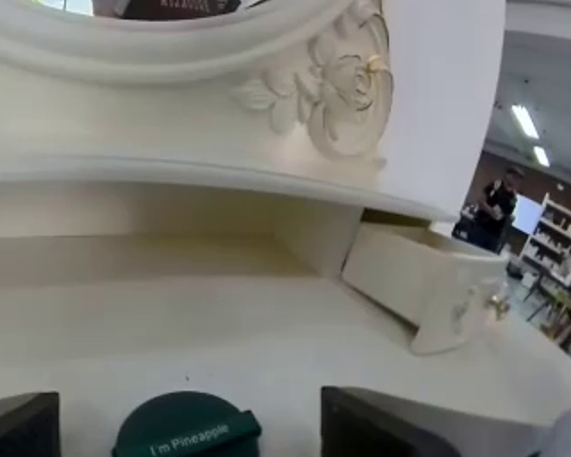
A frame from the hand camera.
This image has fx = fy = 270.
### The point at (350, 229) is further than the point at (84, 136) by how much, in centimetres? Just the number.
7.5

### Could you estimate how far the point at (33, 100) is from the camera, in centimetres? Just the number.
14.0

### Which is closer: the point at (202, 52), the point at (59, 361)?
point at (59, 361)

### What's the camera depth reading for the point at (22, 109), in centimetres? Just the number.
13.6

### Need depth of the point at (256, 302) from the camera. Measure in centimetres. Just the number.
18.8

